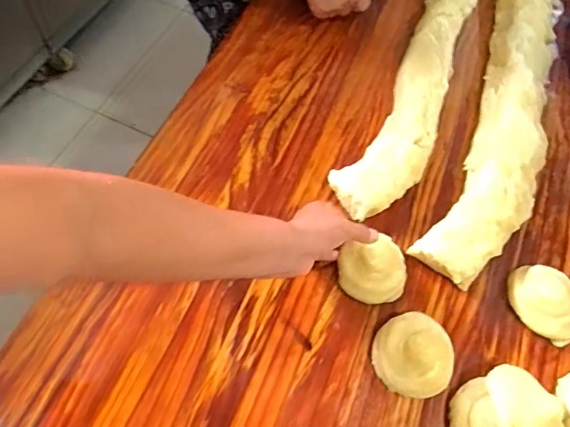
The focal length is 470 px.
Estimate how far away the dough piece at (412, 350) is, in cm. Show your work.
Edges: (412, 311), (412, 399)
Real size ≈ 9.3 cm
Apparent size = 399 - 311 = 88 px
Depth = focal length × real size / apparent size = 470 × 9.3 / 88 = 49.7 cm
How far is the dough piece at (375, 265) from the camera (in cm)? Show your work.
Edges: (379, 233), (379, 304)
Real size ≈ 8.2 cm
Apparent size = 304 - 233 = 71 px
Depth = focal length × real size / apparent size = 470 × 8.2 / 71 = 54.3 cm
